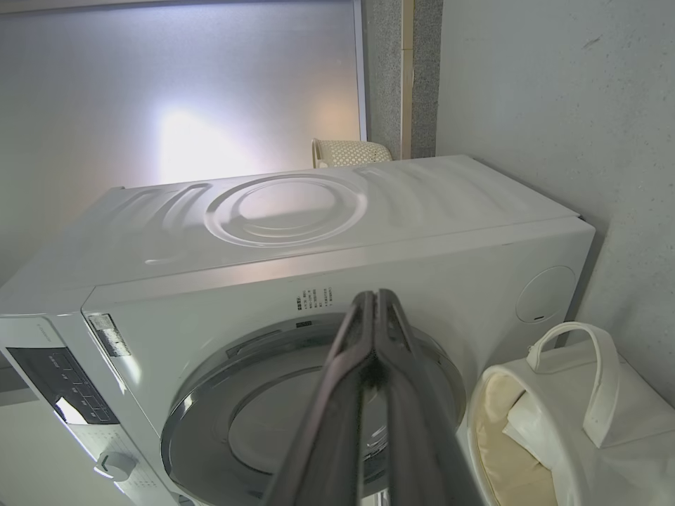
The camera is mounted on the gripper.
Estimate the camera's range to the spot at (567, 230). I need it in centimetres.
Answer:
49.6 centimetres, roughly.
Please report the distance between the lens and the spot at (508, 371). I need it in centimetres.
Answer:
46.6 centimetres, roughly.
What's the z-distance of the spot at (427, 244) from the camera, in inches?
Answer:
It's roughly 19.0 inches from the lens.
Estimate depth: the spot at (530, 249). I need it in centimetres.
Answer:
Maybe 49.4 centimetres.
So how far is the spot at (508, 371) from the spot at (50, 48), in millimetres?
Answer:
My estimate is 1532 millimetres.
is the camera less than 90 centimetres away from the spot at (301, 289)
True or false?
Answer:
true
